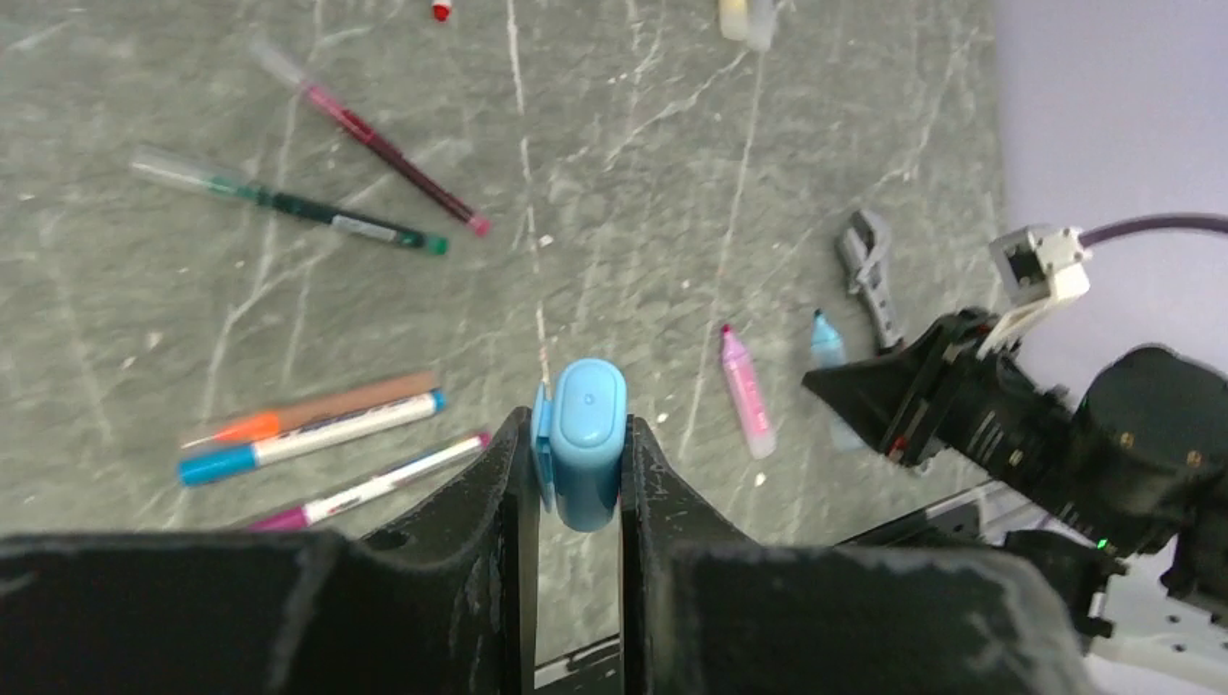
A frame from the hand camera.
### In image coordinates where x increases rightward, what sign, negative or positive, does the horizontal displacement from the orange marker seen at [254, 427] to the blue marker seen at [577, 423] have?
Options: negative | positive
positive

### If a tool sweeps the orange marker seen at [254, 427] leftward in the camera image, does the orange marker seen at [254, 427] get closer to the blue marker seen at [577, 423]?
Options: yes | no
no

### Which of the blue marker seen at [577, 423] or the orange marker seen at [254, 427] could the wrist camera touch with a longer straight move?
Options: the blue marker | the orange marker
the orange marker

